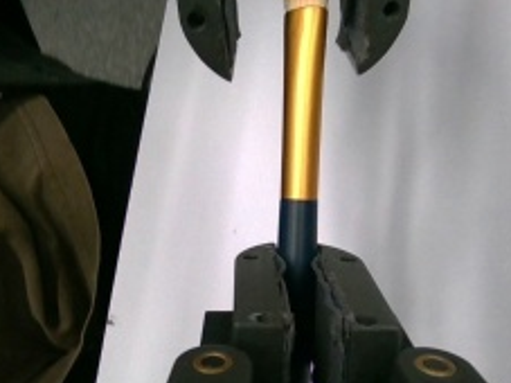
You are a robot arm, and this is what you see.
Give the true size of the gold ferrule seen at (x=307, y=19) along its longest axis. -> 31 mm
